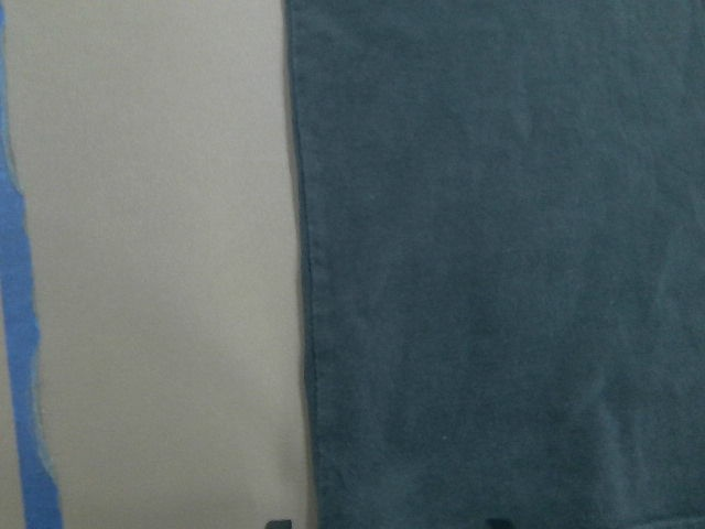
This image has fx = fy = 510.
<question>Which has the larger depth value, the point at (x=490, y=470) or the point at (x=555, y=149)?</question>
<answer>The point at (x=555, y=149), it's more distant.</answer>
<question>Compute the depth of the point at (x=98, y=295) in camera coordinates.</question>
<answer>Close to 17 cm.</answer>
<question>What's the 3D distance the point at (x=555, y=149) to the point at (x=490, y=470)?</question>
<answer>I get 13 cm.</answer>
<question>Could you estimate how far the point at (x=510, y=261) is from the camera?</question>
<answer>Looks like 19 cm.</answer>
<question>Please tell me the depth of the point at (x=531, y=287) as seen from the camera.</question>
<answer>19 cm or so.</answer>
<question>The point at (x=513, y=322) from the point at (x=433, y=468), distance?</question>
<answer>Just about 6 cm.</answer>
<question>Distance from the point at (x=98, y=295) to the point at (x=531, y=287)?</question>
<answer>Approximately 15 cm.</answer>
